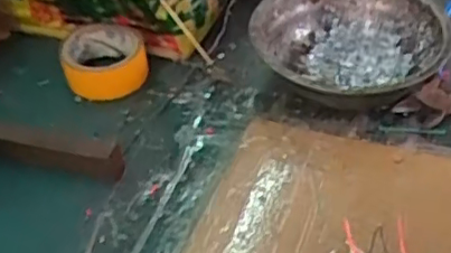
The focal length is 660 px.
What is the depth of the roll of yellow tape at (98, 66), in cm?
44.2
